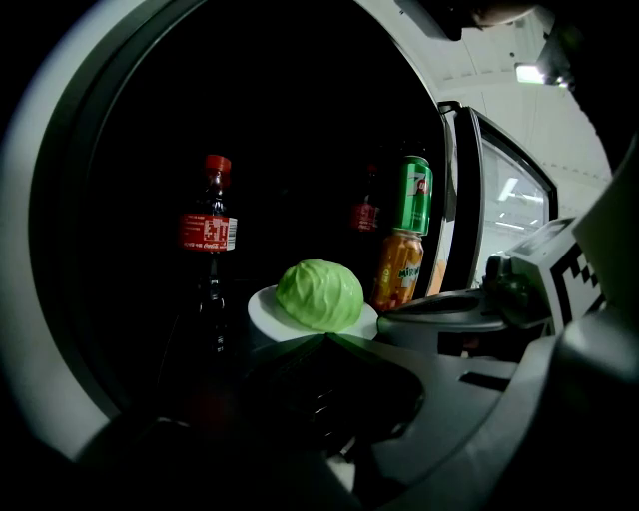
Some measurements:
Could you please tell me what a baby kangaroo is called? A joey
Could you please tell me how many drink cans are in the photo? There are two drink cans.
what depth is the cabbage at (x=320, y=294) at approximately 12.9cm
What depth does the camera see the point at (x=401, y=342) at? approximately 12.0cm
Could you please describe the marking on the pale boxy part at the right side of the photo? It has a black-and-white pattern of blocky squares, like a printed marker.
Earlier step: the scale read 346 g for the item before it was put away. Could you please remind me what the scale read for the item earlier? The scale read 346 g.
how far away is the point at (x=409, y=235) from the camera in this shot approximately 17.7cm
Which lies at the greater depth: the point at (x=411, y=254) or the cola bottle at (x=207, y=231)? the point at (x=411, y=254)
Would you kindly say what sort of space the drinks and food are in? A dark, fridge-like compartment
